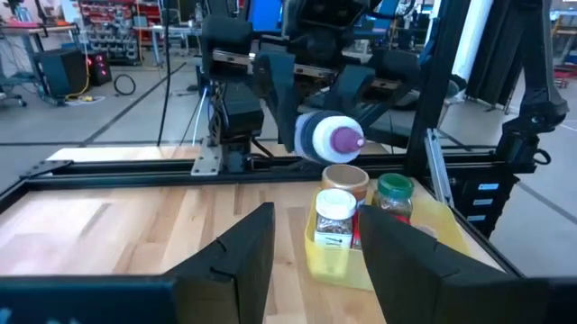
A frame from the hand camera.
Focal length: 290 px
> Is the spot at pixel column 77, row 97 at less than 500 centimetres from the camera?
yes
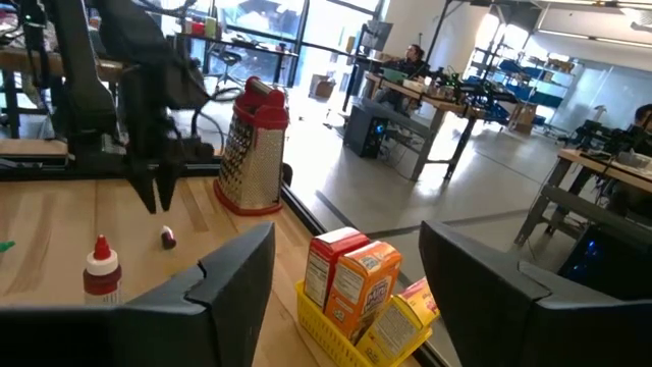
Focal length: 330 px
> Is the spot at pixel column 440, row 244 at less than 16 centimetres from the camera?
yes
